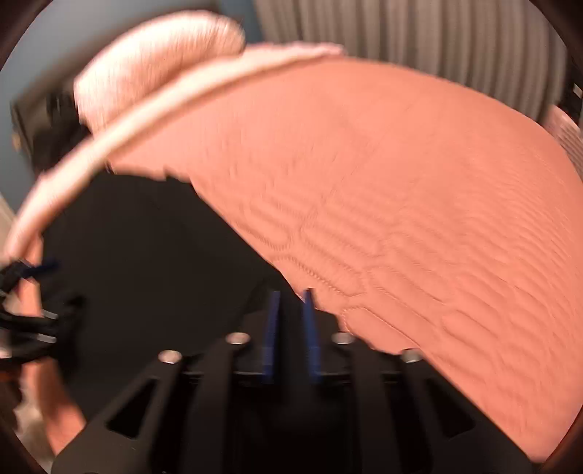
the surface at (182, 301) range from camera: 158 mm
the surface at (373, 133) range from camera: 271 mm
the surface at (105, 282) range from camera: 172 mm
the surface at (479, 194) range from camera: 184 mm
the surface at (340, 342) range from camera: 79 mm
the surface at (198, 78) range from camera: 541 mm
